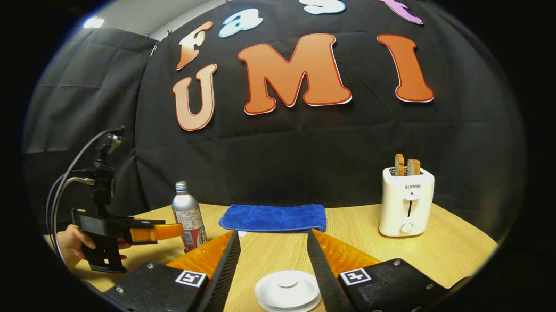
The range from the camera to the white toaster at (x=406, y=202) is 0.267 m.
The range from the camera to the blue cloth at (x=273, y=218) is 0.496 m.
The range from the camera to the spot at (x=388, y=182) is 0.315 m.
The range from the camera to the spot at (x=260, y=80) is 0.545 m.
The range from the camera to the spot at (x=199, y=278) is 0.058 m.
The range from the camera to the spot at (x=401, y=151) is 0.445 m.
